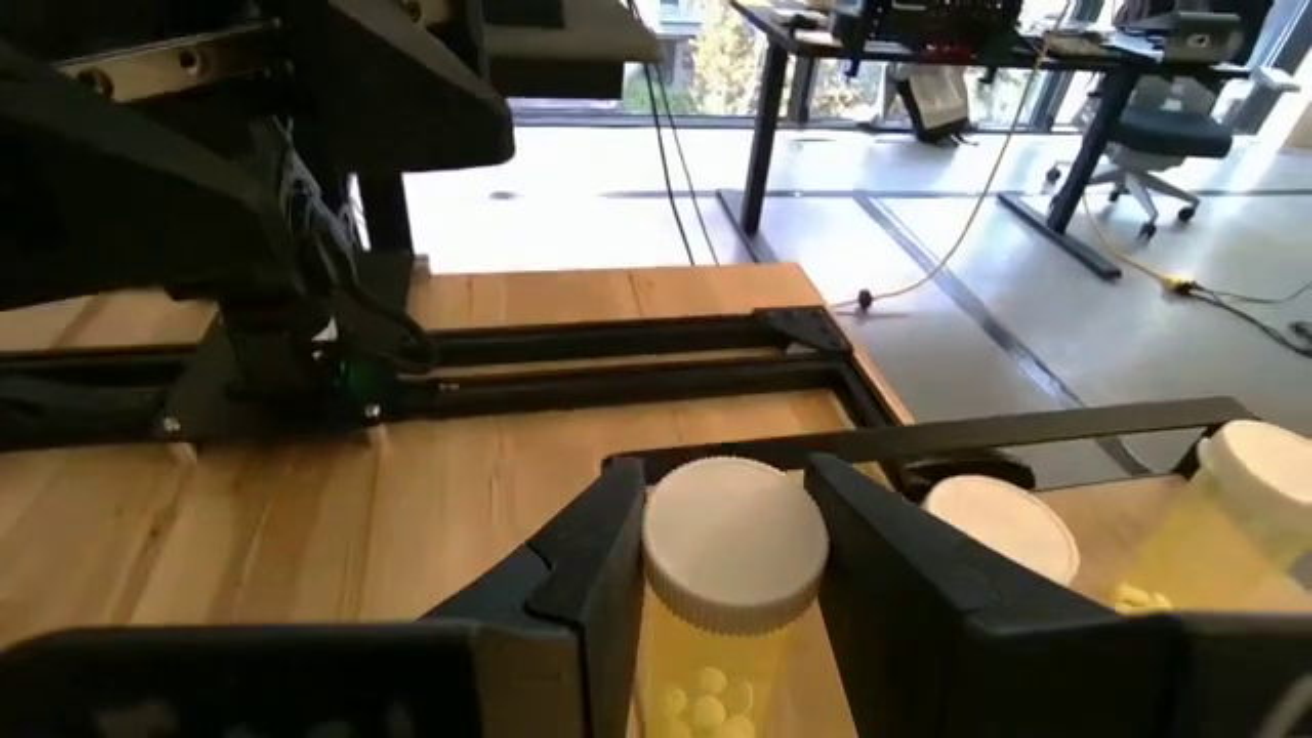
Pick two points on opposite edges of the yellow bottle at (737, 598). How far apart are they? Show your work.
Real span: about 2.2 cm
Endpoints: (650, 596), (810, 600)
Span in pixels = sqrt((810 - 650)^2 + (600 - 596)^2) = 160 px
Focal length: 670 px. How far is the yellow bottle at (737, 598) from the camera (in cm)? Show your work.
Distance from the camera = focal length * real span / span in pixels = 670 * 2.2 / 160 = 9.2 cm
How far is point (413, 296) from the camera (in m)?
0.527
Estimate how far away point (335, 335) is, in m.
0.396
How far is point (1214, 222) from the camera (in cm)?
308.3
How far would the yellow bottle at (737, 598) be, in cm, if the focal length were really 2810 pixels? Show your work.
Distance from the camera = focal length * real span / span in pixels = 2810 * 2.2 / 160 = 38.6 cm
